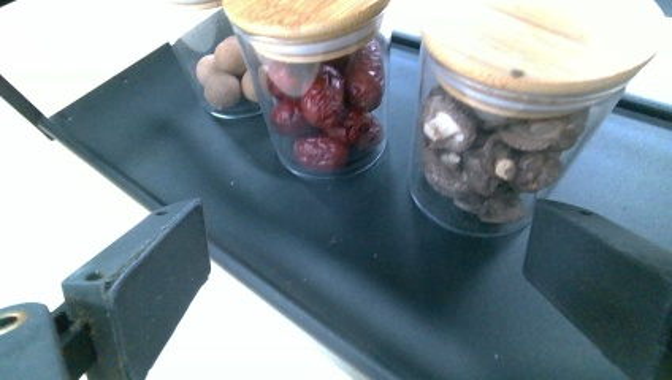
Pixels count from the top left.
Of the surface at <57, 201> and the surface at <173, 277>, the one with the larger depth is the surface at <57, 201>.
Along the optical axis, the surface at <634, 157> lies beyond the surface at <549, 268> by 90 mm.
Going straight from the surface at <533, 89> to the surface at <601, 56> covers 21 mm.
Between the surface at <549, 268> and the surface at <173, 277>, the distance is 90 mm.
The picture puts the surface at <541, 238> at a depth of 88 mm.
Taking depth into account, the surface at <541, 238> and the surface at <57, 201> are 249 mm apart.
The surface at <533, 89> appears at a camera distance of 89 mm.
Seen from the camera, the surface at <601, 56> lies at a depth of 90 mm.
